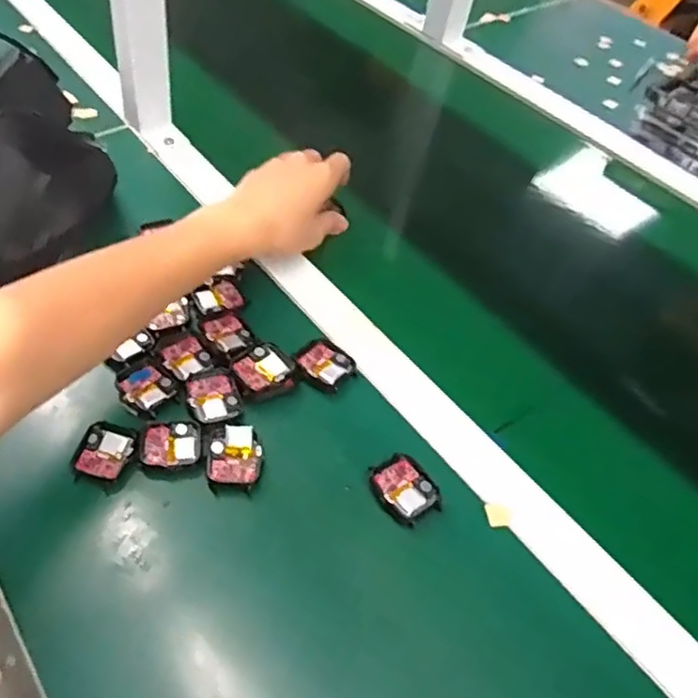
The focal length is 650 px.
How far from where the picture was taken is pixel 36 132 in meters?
0.58

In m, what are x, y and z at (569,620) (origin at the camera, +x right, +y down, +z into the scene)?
(0.134, 0.169, 0.421)

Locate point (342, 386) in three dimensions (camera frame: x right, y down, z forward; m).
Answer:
(-0.008, 0.029, 0.503)

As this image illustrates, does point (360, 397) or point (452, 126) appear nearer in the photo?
point (360, 397)

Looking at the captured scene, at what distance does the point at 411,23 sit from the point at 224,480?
2.612 feet

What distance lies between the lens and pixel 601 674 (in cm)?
40.2

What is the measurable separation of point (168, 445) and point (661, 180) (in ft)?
2.14

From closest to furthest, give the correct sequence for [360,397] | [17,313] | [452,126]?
[17,313] < [360,397] < [452,126]

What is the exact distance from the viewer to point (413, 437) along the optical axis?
48.8cm

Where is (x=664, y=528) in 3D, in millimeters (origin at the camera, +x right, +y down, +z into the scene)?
(204, 119, 460)

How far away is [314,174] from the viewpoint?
0.55 metres

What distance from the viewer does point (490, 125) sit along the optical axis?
0.99 metres

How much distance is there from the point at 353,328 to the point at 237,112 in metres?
0.67

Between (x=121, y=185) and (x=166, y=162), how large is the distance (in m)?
0.09

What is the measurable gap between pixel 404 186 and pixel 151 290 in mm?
777

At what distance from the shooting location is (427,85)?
0.98 metres

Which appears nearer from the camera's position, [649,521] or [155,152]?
[649,521]

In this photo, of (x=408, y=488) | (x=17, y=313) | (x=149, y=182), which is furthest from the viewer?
(x=149, y=182)

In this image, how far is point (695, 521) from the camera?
0.45 m

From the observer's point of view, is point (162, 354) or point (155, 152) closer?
point (162, 354)

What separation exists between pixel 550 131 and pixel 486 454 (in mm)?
643

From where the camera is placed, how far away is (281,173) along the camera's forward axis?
54.5 cm

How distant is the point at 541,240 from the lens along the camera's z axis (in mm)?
1078
